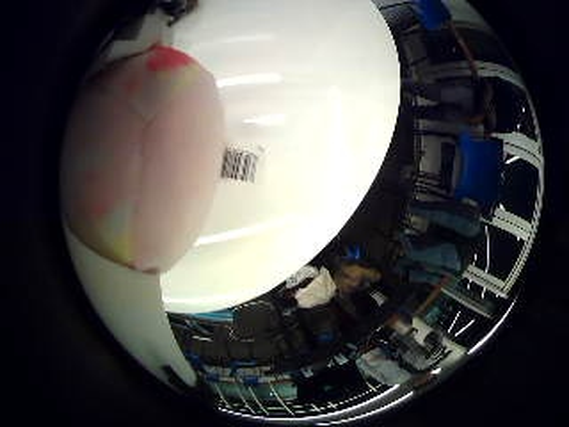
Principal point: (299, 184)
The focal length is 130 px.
Q: Tell me the distance from the viewpoint to pixel (416, 166). Answer in inches. Round it. Answer in JSON.
A: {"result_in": 55}
Q: Tell me the distance from the viewpoint to pixel (361, 73). Answer in inches. Round it. Answer in JSON.
A: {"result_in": 6}
Q: Tell me the distance from the viewpoint to pixel (415, 210). Answer in inches. Round it. Answer in JSON.
A: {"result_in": 34}
Q: Tell me the distance from the viewpoint to pixel (351, 130). Answer in inches. Round it. Answer in JSON.
A: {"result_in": 6}
Q: Tell me the distance from the viewpoint to pixel (319, 242). Answer in inches. Round it. Answer in JSON.
A: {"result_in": 7}
Q: Tell me the distance from the viewpoint to pixel (320, 137). Answer in inches. Round it. Answer in JSON.
A: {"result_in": 6}
Q: What's the range from the camera to pixel (262, 169), in inches? Round it. Answer in JSON.
A: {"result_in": 5}
Q: Between pixel (361, 73) and pixel (416, 166), what's the distance, in inches? Round it. Answer in JSON.
A: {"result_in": 76}
